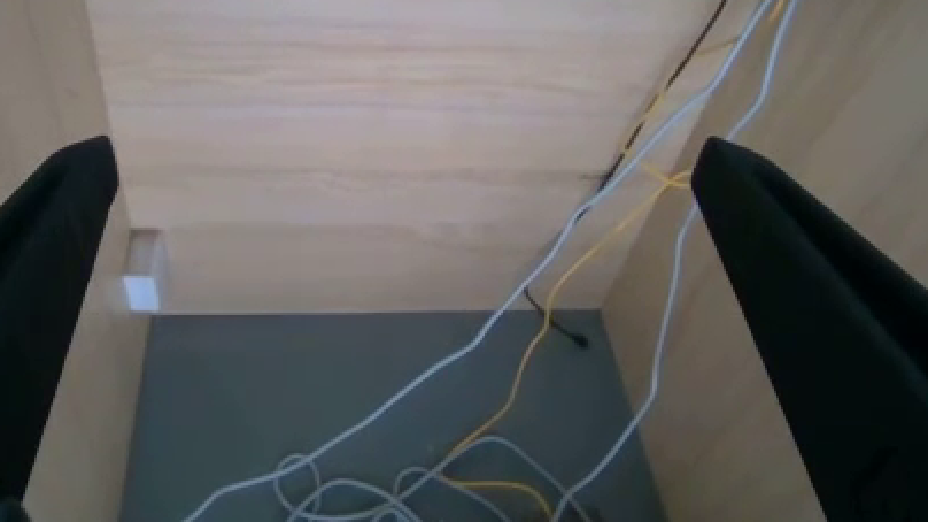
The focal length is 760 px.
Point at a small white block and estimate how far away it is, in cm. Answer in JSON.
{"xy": [143, 277], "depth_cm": 105.4}
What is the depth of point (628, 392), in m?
1.184
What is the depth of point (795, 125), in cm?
81.0
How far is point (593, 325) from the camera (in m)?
1.251
